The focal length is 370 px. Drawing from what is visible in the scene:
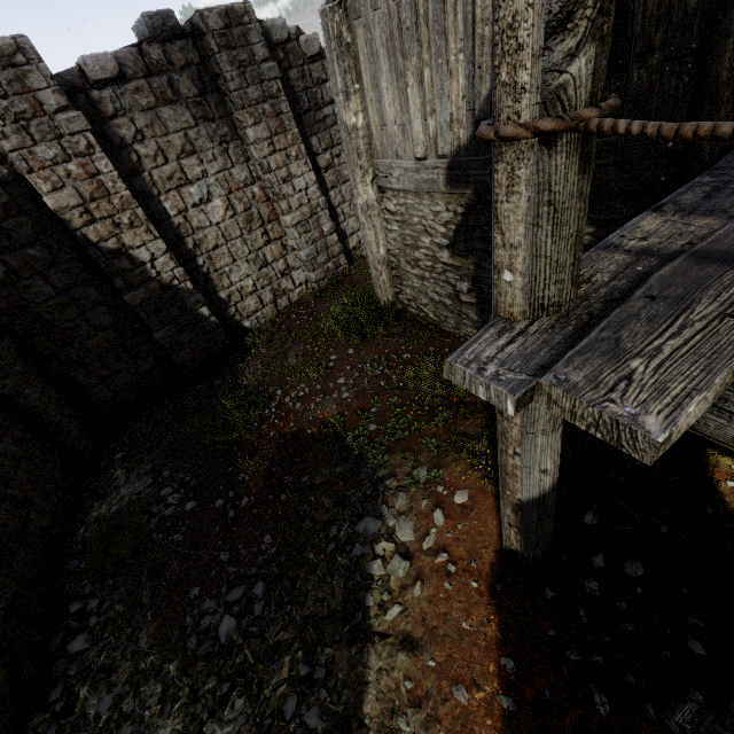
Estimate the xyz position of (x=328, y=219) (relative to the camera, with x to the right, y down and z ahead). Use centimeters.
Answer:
(-108, -416, 1036)

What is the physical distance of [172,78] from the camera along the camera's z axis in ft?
24.5

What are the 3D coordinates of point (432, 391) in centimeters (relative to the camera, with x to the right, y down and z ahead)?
(96, 36, 533)

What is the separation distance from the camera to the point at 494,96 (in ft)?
4.67

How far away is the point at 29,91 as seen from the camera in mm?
5938

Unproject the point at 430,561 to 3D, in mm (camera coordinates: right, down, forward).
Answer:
(650, 1985, 3748)

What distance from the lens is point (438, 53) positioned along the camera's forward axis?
4098mm

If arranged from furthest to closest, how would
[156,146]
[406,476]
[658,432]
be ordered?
[156,146], [406,476], [658,432]

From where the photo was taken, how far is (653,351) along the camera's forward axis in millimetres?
1379

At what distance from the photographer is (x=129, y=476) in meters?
6.52

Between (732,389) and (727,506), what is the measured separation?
2.99m

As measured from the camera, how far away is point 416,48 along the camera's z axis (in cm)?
431

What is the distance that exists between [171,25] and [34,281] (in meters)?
5.62

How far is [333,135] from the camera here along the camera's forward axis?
33.5ft

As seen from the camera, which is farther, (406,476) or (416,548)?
(406,476)

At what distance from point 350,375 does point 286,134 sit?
6.39m

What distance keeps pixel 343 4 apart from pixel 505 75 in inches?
213

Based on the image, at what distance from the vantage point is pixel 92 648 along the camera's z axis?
415cm

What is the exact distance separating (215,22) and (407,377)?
8108 mm

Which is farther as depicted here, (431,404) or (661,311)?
(431,404)

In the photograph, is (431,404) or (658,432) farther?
(431,404)

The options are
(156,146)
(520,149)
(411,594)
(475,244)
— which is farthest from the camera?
(156,146)

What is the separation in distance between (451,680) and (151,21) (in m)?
11.0
